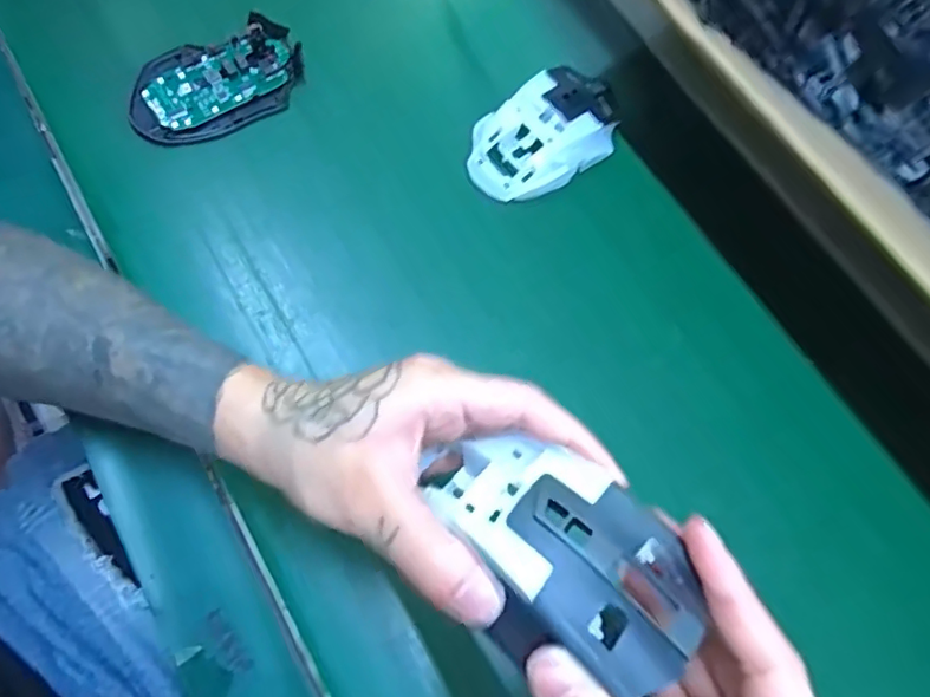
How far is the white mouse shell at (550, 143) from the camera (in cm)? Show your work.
Edge pixels: (472, 184), (608, 91)
Actual size: about 10.6 cm
Size in pixels = sqrt((608 - 472)^2 + (184 - 91)^2) = 165 px
Focal length: about 670 px
Depth = focal length * actual size / size in pixels = 670 * 10.6 / 165 = 43.0 cm
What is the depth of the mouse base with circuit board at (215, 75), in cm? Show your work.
Edge pixels: (132, 127), (300, 46)
Actual size: about 12.3 cm
Size in pixels = sqrt((300 - 132)^2 + (127 - 46)^2) = 187 px
Depth = focal length * actual size / size in pixels = 670 * 12.3 / 187 = 44.1 cm
